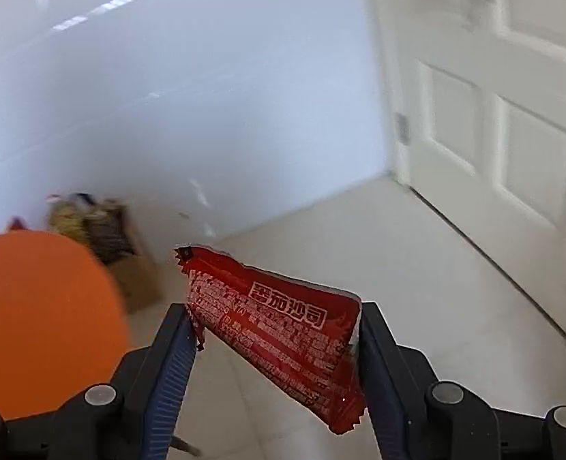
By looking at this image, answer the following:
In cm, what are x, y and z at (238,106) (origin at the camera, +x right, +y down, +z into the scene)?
(-14.4, -40.1, 132.4)

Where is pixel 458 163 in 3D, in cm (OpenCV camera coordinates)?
(53.6, -19.6, 119.4)

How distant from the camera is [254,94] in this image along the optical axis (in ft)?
4.324

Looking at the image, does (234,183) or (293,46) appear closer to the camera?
(293,46)

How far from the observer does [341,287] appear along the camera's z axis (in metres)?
1.274

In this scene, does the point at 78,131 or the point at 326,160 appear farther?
the point at 326,160

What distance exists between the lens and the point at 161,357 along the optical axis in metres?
0.092

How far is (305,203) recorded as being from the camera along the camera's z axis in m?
1.634

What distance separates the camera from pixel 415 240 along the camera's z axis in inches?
53.23

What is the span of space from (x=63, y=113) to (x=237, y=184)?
0.648 meters

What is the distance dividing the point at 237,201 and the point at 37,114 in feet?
2.506

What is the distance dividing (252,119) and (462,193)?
72.5 cm

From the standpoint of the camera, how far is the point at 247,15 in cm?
116.4

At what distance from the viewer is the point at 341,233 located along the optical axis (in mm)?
1455

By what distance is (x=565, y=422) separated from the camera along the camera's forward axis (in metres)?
0.064

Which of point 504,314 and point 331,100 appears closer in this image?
point 504,314

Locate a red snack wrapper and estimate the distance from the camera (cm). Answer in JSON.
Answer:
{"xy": [279, 334], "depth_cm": 11.1}

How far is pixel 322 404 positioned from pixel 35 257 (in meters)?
0.455
